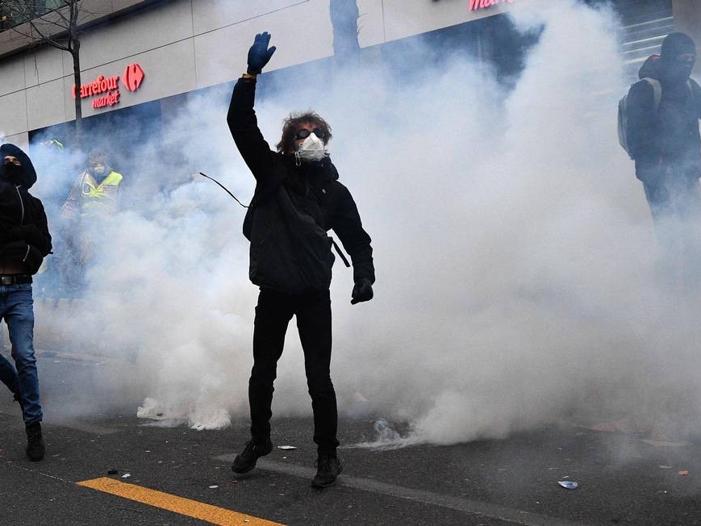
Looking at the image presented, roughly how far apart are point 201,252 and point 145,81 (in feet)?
26.8

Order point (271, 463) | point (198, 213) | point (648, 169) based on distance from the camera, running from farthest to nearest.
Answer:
point (198, 213), point (648, 169), point (271, 463)

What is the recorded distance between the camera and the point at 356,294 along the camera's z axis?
3.65m

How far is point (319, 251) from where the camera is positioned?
3.57m

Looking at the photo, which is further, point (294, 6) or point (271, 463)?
point (294, 6)

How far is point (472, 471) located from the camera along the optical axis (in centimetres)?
368

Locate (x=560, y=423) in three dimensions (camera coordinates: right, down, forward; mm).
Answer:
(1087, 830, 4381)

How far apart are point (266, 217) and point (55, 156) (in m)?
6.33

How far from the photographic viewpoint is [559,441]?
4109mm

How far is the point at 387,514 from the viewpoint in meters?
3.19

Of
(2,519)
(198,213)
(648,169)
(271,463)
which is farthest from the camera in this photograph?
(198,213)

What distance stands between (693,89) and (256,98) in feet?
11.9

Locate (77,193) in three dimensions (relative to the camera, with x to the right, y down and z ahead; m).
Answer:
(-2.41, -0.62, 7.35)

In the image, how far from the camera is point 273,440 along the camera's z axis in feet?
14.6

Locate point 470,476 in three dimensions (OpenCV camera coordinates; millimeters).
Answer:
(515, 916, 3616)

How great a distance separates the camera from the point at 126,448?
172 inches

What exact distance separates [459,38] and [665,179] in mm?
2514

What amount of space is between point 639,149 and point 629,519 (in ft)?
8.19

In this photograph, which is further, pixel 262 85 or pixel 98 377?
pixel 262 85

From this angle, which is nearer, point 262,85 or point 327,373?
point 327,373

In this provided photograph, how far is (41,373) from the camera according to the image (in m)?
6.93

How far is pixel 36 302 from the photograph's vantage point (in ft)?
26.1

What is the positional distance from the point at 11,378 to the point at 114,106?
34.0ft
